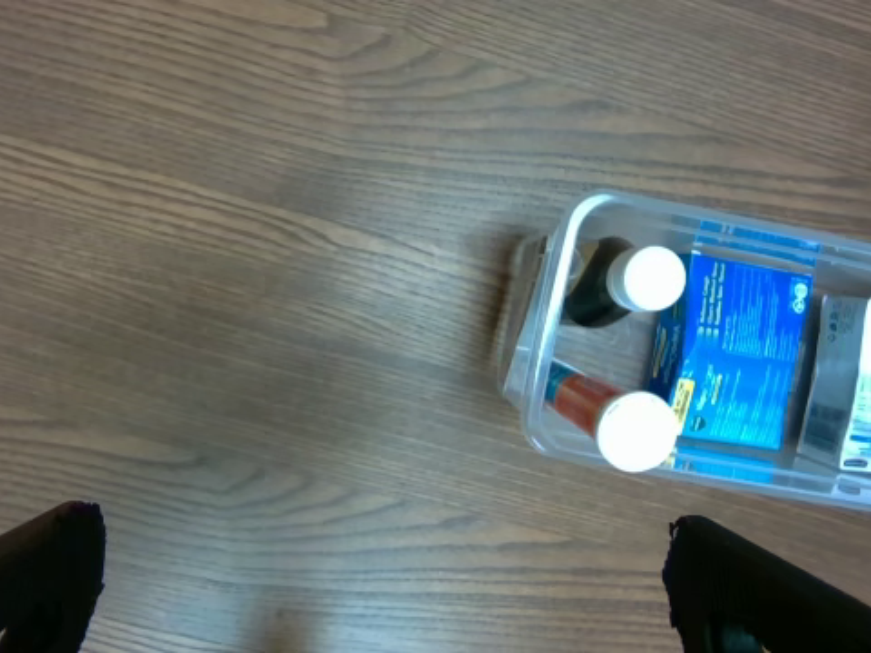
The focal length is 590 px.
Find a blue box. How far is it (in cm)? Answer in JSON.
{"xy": [730, 332], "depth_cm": 35.2}
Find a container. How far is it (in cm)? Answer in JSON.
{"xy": [855, 269], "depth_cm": 32.7}
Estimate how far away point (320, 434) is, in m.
0.371
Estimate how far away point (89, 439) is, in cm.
35.8
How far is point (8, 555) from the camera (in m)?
0.073
